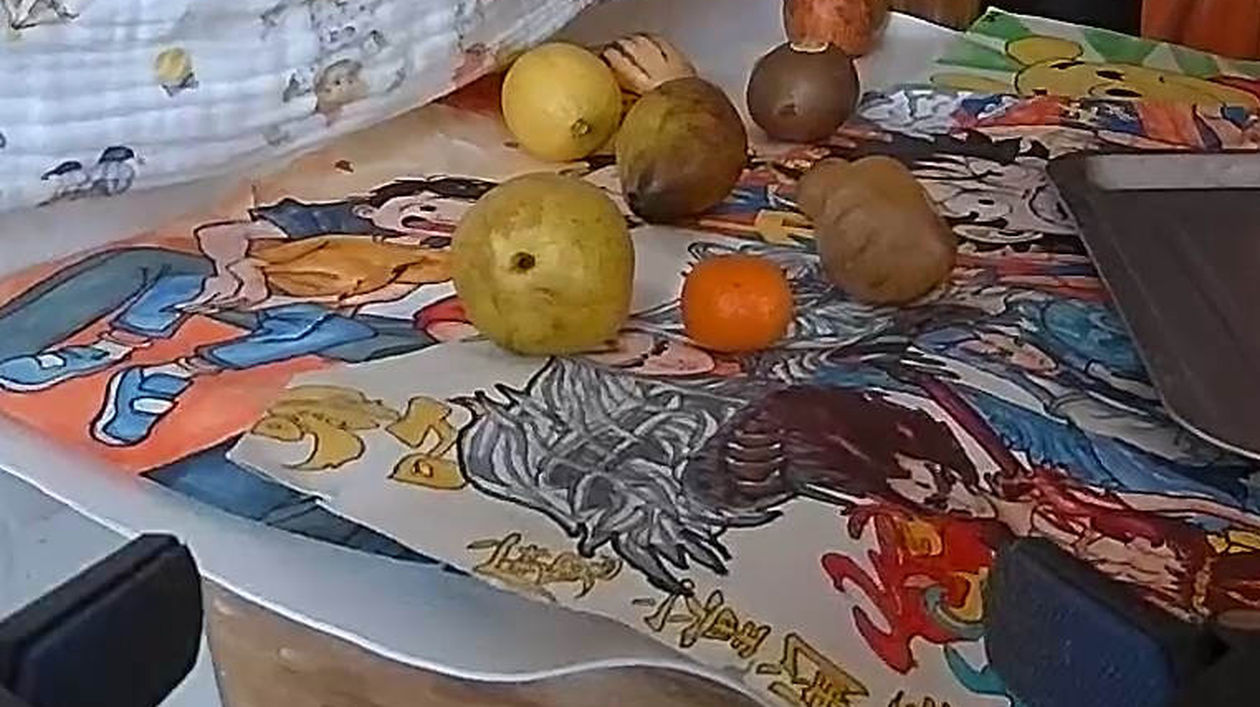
The cartoon-printed paper located at (667, 474) sits, compared with the brown kiwi-like fruit located at (877, 228), to the left in the photo.
Vertical direction of the yellow-green pear located at (541, 263) from the lemon located at (559, 98) in the frame: down
Sliding the dark pear located at (680, 147) over to the cartoon-printed paper located at (667, 474) would move it in the image in this vertical direction: down.
Since the lemon located at (559, 98) won't move, the brown kiwi-like fruit located at (877, 228) must go to the left in the image to meet it.
Moving the dark pear located at (680, 147) over to the brown kiwi-like fruit located at (877, 228) requires a horizontal shift in the frame to the right.
Vertical direction of the cartoon-printed paper located at (667, 474) from the brown kiwi-like fruit located at (877, 228) in the frame: down
the depth move for the brown kiwi-like fruit located at (877, 228) to reach the lemon located at (559, 98), relative to the camera, is farther
Camera depth of the cartoon-printed paper located at (667, 474) relative to the dark pear located at (680, 147): closer.
